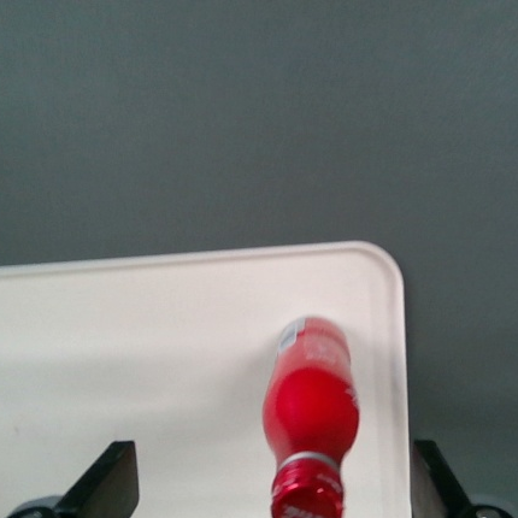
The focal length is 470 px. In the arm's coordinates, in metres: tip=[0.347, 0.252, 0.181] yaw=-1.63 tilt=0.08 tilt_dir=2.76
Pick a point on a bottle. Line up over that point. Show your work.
Bottle: pixel (310, 404)
Going straight down, the gripper lands at: (292, 311)
Gap right in the image ≈ 0.013 m
Gap up in the image ≈ -0.011 m
Image right, in the arm's axes = (cos(yaw), sin(yaw)) = (cos(-1.63), sin(-1.63)) = (-0.059, -0.998)
Image up, in the arm's axes = (-sin(yaw), cos(yaw)) = (0.998, -0.059)
Move = gap right × image right + gap up × image up = 0.013 × (-0.059, -0.998) + (-0.011) × (0.998, -0.059) = (-0.012, -0.012) m
Target = tip + move = (0.347, 0.252) + (-0.012, -0.012) = (0.335, 0.240) m
Distance to move = √((-0.012)² + (-0.012)²) = 0.017 m
Lined up before the move (within 0.02 m)? 0.017 < 0.02, so yes
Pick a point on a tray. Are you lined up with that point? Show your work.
Tray: pixel (40, 364)
Going straight down, the gripper lands at: (292, 311)
Gap right in the image ≈ -0.192 m
Gap up in the image ≈ -0.038 m
Image right, in the arm's axes = (cos(yaw), sin(yaw)) = (cos(-1.63), sin(-1.63)) = (-0.059, -0.998)
Image up, in the arm's axes = (-sin(yaw), cos(yaw)) = (0.998, -0.059)
Move = gap right × image right + gap up × image up = -0.192 × (-0.059, -0.998) + (-0.038) × (0.998, -0.059) = (-0.027, 0.194) m
Target = tip + move = (0.347, 0.252) + (-0.027, 0.194) = (0.320, 0.446) m
Distance to move = √((-0.027)² + 0.194²) = 0.196 m
Lined up (within 0.02 m)? 0.196 ≥ 0.02, so no
